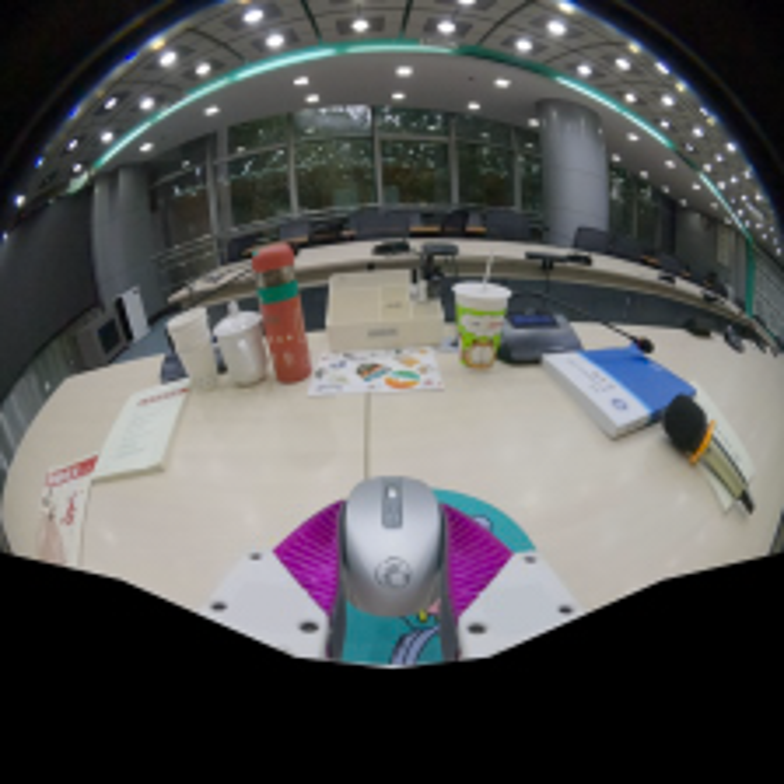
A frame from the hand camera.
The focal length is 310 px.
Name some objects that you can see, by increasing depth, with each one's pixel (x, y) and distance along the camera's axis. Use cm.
1. teal mouse pad: [369, 638], 17.5 cm
2. green and white cup: [481, 306], 42.5 cm
3. red thermos bottle: [281, 313], 43.0 cm
4. white lidded mug: [239, 337], 43.4 cm
5. white paper cup: [201, 365], 46.2 cm
6. sticker sheet: [362, 372], 51.0 cm
7. beige storage box: [376, 309], 57.6 cm

